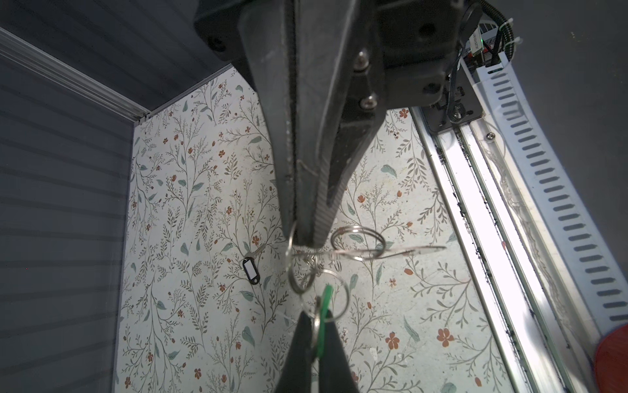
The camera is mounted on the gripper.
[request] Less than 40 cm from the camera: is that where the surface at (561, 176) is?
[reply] Yes
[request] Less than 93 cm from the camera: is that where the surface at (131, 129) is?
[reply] Yes
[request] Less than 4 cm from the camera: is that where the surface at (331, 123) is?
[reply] No
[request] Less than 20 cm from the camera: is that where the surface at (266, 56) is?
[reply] Yes
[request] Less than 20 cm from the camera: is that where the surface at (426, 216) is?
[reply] No
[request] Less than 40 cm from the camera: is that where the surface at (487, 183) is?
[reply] Yes
